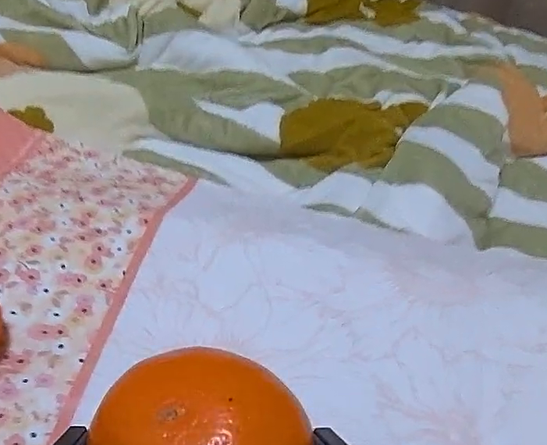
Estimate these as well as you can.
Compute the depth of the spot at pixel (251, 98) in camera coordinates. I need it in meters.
0.739 m
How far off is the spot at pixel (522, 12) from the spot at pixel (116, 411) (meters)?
1.407 m
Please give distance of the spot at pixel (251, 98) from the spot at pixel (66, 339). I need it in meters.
0.543 m
